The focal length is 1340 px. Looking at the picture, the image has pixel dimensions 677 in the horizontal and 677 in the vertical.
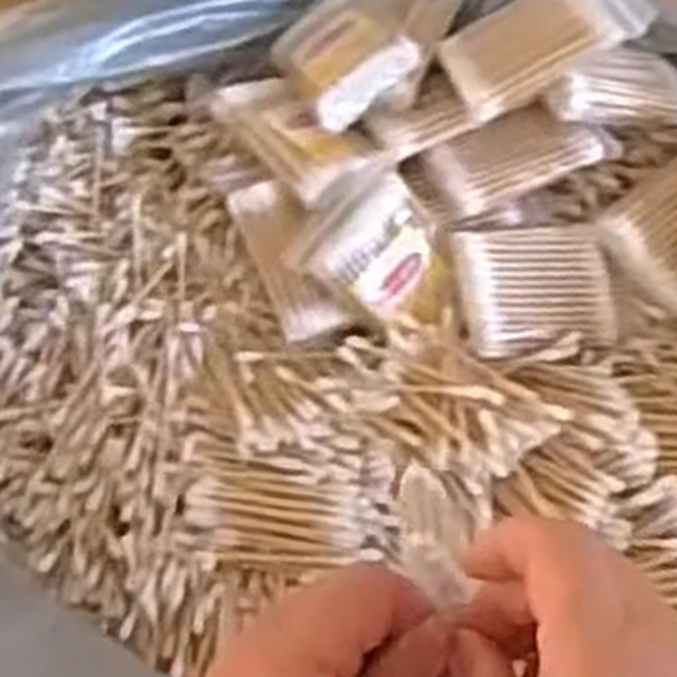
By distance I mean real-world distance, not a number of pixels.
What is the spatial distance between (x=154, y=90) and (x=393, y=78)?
12.7 centimetres

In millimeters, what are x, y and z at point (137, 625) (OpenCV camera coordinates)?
(-86, 122, 585)

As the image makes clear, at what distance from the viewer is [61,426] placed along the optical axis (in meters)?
0.595

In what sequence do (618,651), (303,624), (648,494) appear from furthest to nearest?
1. (648,494)
2. (303,624)
3. (618,651)

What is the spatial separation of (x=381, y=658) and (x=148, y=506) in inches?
7.73

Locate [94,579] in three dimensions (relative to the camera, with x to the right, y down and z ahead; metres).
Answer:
(-0.106, 0.104, 0.594)

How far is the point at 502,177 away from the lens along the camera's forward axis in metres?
0.614

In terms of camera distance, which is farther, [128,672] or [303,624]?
[128,672]

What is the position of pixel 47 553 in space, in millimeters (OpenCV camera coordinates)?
(-127, 94, 598)

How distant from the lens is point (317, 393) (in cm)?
58.7

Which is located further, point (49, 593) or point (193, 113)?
point (193, 113)

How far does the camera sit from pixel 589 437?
573 mm

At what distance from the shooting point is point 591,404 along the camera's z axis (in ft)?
1.921

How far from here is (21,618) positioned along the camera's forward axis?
57.0cm

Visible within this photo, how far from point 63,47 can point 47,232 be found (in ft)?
0.282

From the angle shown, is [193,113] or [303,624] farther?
[193,113]

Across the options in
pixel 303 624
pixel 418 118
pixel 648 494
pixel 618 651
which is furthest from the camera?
pixel 418 118

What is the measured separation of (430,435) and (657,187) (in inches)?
6.60

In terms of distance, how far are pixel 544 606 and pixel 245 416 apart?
0.778ft

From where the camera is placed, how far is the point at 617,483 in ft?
1.836

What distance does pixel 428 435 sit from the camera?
0.580m

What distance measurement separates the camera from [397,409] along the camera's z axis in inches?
22.85

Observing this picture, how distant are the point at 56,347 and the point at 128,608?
119mm
